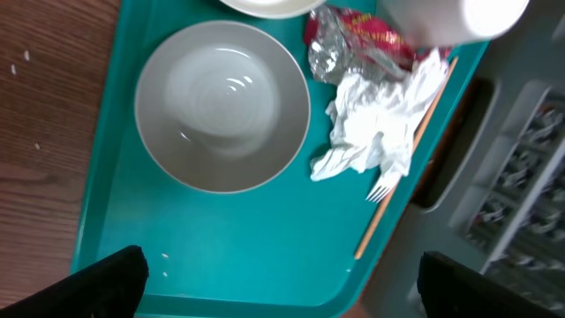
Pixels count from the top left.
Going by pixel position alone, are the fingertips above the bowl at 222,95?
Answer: no
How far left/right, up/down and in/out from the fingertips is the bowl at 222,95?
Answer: 50 millimeters left, 16 millimeters up, 164 millimeters forward
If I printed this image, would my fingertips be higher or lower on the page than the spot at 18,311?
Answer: higher
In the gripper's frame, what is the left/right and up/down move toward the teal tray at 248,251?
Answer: 37 millimeters left, 147 millimeters down
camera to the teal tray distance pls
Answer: about 301 millimeters
